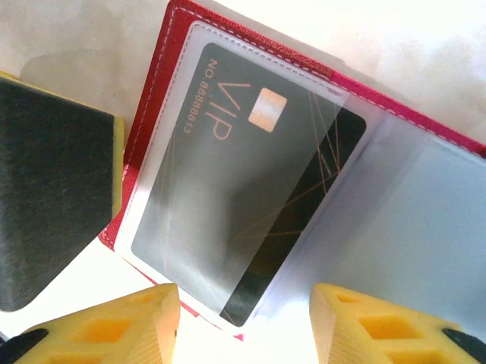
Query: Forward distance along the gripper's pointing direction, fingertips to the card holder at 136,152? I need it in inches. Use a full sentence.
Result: The gripper's remaining advance to be level with the card holder at 136,152 is 1.9 inches.
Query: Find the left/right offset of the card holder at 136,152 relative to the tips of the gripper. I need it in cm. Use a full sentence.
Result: The left/right gap between the gripper fingers and the card holder at 136,152 measures 4.4 centimetres left.
